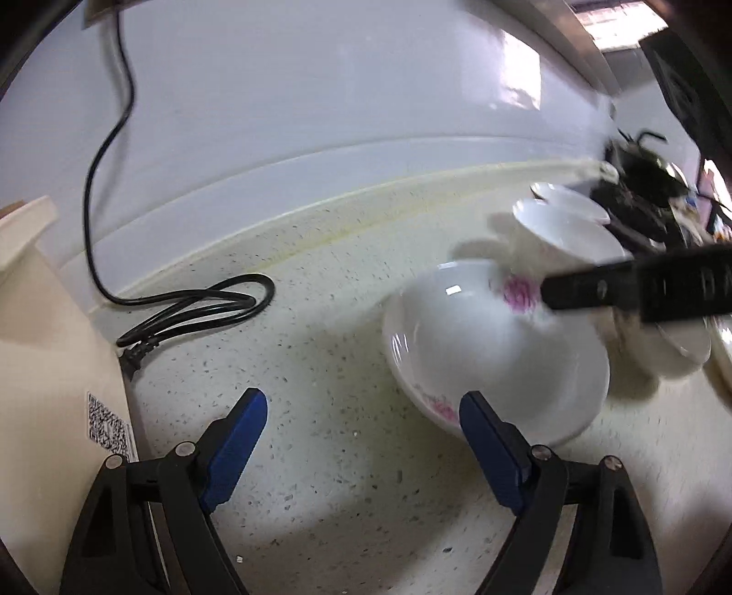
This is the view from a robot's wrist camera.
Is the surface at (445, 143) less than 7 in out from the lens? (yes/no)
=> no
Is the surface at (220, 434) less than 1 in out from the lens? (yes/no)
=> no
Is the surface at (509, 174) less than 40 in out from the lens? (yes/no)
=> yes
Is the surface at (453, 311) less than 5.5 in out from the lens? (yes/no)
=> no
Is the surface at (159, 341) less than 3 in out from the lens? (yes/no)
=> no
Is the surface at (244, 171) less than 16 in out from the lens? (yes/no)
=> yes
